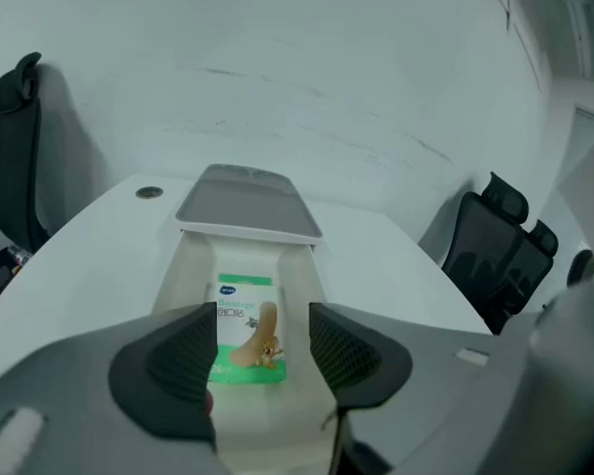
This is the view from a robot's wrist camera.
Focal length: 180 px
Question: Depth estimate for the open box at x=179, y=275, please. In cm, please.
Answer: Estimated at 17.8 cm.

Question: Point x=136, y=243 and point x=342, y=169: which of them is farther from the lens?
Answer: Point x=342, y=169 is deeper.

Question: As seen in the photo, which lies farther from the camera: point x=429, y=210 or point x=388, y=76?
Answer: That would be point x=429, y=210.

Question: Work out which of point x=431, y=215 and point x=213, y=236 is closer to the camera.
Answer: The closer one is point x=213, y=236.

